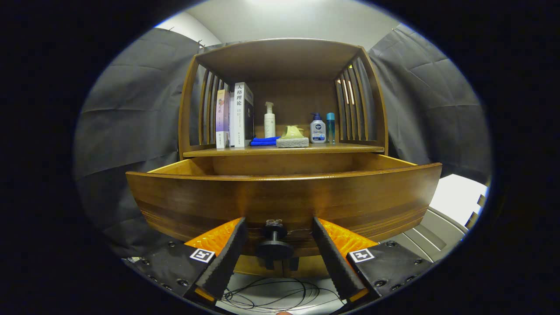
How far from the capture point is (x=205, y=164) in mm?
388

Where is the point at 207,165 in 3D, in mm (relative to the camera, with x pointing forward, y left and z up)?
(399, 237, -6)

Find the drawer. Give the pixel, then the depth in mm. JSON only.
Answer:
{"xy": [280, 197], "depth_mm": 136}

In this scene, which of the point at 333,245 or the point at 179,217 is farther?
the point at 179,217

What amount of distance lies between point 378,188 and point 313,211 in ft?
0.265

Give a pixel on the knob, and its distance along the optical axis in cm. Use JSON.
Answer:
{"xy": [275, 249], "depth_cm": 10.9}

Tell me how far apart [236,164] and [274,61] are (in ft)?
1.470

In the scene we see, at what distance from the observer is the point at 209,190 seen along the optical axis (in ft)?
0.441

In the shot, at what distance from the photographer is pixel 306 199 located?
13.7 centimetres

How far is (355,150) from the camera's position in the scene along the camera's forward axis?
29.9cm

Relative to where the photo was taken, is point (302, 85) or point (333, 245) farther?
point (302, 85)

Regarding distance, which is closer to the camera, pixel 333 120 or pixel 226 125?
pixel 226 125

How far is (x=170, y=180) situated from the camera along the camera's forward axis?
13.3 cm

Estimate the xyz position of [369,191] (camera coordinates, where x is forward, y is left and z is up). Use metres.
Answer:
(0.137, -0.094, -0.036)

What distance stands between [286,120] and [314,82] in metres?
0.269

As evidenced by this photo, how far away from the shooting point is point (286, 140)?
310 millimetres

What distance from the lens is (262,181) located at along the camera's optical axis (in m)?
0.132

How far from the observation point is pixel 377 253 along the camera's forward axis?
0.056m

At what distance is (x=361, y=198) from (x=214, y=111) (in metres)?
0.537
